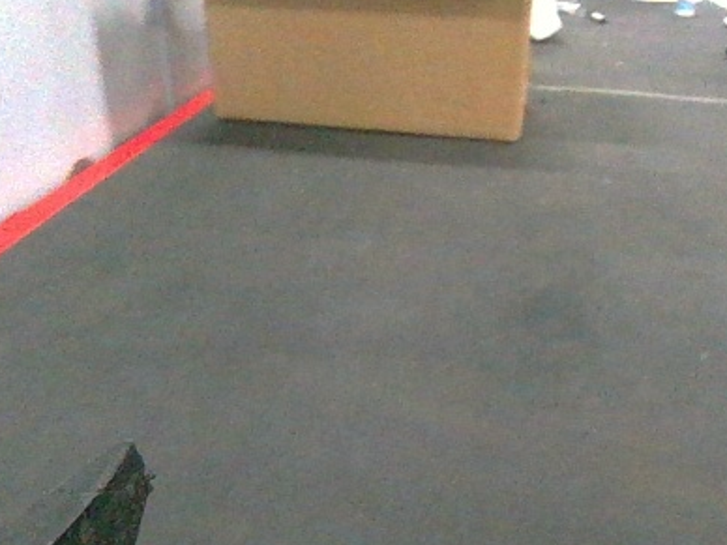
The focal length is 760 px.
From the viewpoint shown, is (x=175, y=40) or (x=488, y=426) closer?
(x=488, y=426)

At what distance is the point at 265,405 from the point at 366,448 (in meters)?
0.086

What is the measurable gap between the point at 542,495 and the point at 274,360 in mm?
236

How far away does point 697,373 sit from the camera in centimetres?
56.7

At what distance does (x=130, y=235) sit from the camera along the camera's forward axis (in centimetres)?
81.4

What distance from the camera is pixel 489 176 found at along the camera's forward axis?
970 millimetres

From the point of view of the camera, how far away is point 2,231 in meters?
0.851

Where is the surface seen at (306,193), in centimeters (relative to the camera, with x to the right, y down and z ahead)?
(-6.6, -9.3, 91.4)

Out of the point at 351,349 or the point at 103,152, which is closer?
the point at 351,349

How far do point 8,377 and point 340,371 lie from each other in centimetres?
24.5

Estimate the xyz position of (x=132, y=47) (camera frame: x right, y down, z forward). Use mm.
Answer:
(-322, -315, 1102)

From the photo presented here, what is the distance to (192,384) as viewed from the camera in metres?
0.563

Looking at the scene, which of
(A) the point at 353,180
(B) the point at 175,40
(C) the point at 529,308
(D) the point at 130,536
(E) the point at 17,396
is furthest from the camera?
(B) the point at 175,40

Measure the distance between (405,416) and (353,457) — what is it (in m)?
0.055

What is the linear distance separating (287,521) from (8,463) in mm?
189

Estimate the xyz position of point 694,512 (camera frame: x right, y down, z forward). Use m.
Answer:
(0.197, 0.143, 0.433)

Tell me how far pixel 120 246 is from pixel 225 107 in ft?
1.441

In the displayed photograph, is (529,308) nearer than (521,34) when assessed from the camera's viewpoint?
Yes

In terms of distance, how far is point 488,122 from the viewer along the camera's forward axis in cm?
108.6

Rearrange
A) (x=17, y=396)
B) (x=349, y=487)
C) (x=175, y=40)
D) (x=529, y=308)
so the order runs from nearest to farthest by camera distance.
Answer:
1. (x=349, y=487)
2. (x=17, y=396)
3. (x=529, y=308)
4. (x=175, y=40)

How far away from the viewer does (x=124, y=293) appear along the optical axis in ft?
2.278

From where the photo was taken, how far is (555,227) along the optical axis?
2.707 feet

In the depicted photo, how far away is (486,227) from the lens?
0.824m
